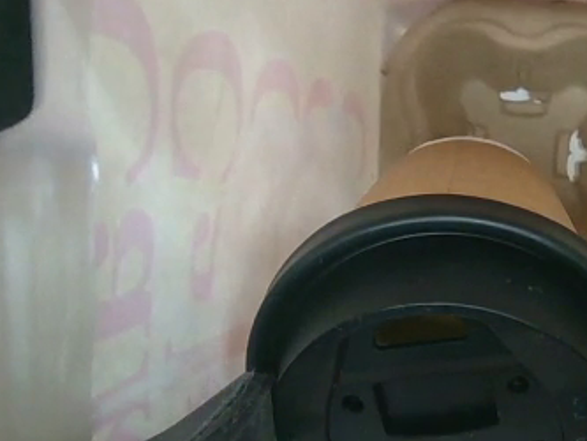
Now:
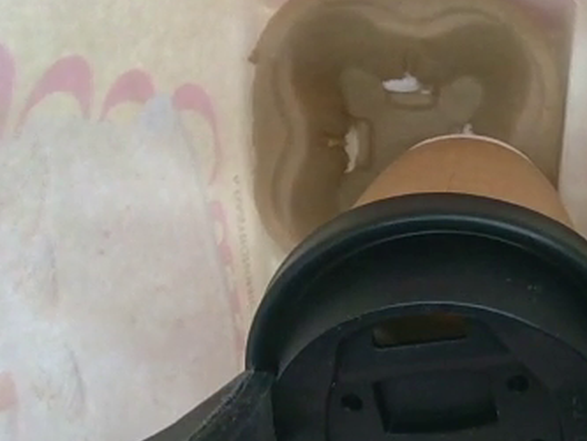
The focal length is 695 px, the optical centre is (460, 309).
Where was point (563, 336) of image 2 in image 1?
moved
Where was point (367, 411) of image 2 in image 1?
moved
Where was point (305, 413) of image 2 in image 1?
moved
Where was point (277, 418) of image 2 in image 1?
on the gripper
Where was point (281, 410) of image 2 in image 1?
on the gripper
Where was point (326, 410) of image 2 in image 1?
moved
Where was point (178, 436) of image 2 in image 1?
on the gripper
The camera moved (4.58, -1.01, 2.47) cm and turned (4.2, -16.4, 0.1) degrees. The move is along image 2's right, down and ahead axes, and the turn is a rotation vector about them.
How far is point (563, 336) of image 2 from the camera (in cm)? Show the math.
Same point in image 1: it moved, so can't triangulate
Estimated depth ≈ 12.9 cm
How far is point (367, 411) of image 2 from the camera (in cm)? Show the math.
Same point in image 1: it moved, so can't triangulate
Estimated depth ≈ 14.1 cm
